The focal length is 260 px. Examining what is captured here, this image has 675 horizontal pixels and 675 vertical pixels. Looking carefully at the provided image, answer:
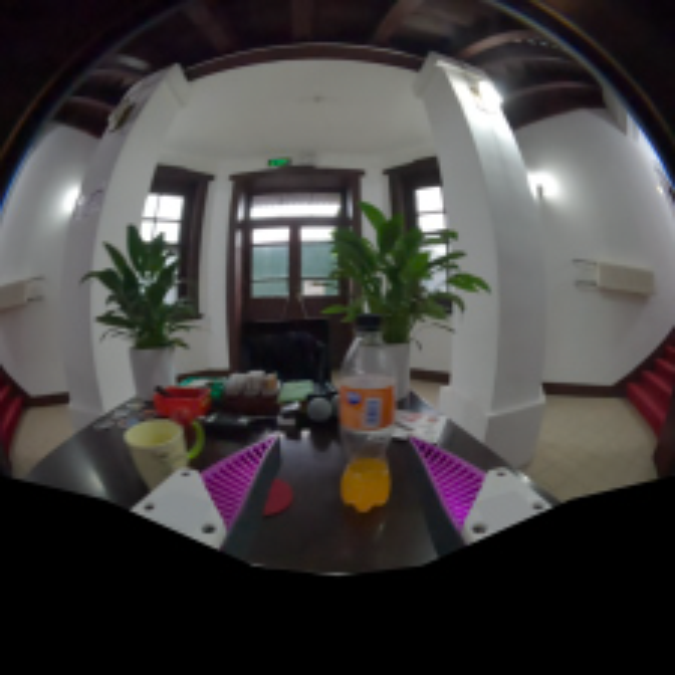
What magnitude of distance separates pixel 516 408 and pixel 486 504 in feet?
4.956

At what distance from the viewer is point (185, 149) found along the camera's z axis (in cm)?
263.4

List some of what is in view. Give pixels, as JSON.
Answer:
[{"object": "dark table", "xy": [332, 537]}]

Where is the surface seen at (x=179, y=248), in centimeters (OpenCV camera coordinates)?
(-262.2, -143.4, 356.3)

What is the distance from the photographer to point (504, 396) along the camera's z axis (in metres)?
1.180

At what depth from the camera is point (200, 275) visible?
3.742m

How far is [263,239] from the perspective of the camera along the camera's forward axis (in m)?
4.066

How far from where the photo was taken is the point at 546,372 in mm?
2461

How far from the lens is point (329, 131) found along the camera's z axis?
2.801m

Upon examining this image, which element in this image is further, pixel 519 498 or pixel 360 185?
pixel 360 185

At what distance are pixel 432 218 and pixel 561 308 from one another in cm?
231.5

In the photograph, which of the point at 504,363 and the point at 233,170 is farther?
the point at 233,170

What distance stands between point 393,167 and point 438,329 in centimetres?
272.3

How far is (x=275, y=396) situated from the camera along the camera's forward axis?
1.729 feet

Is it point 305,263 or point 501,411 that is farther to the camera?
point 305,263

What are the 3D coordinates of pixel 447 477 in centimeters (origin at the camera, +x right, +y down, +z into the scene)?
(4.8, 6.3, 9.8)

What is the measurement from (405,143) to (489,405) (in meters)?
3.703

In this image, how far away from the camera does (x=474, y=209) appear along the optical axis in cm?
118.7
